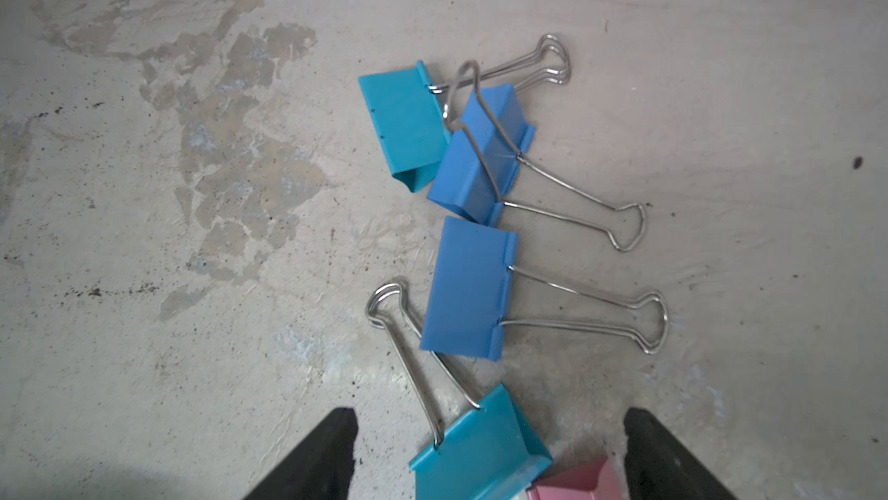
Question: Tell me the end-effector-frame translation to the blue clip @ (407, 117).
Answer: 3.9 centimetres left, 6.2 centimetres up and 10.2 centimetres forward to reach the blue clip @ (407, 117).

